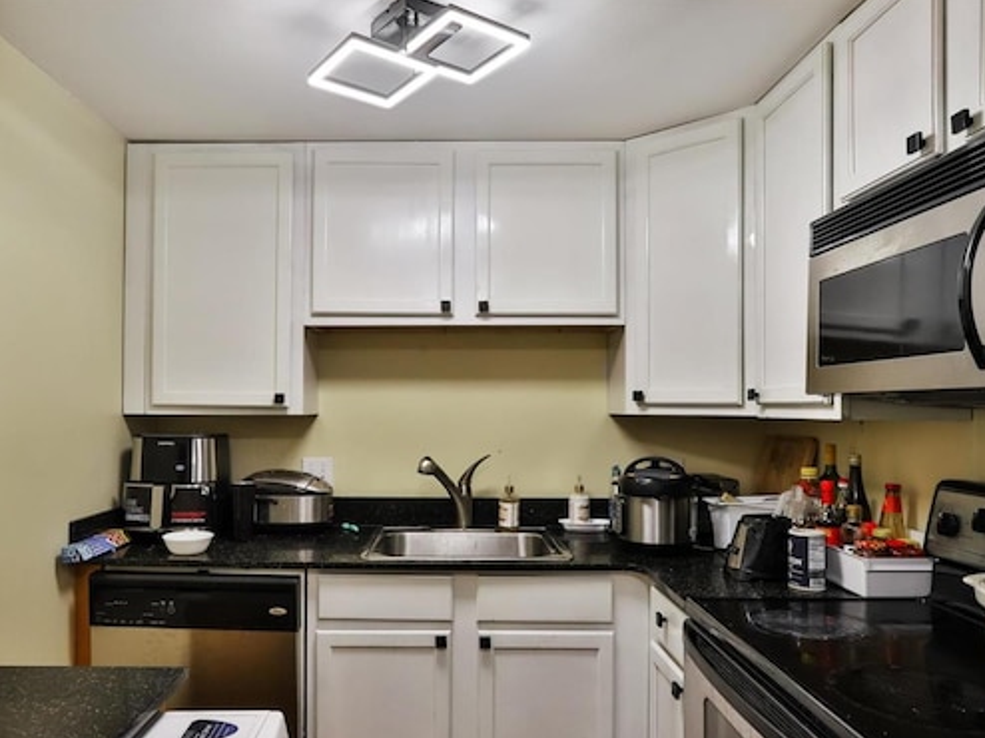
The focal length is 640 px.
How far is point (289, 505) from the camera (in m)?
2.293
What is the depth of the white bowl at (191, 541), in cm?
204.3
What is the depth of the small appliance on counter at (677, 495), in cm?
205.3
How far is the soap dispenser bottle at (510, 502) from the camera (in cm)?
242.4
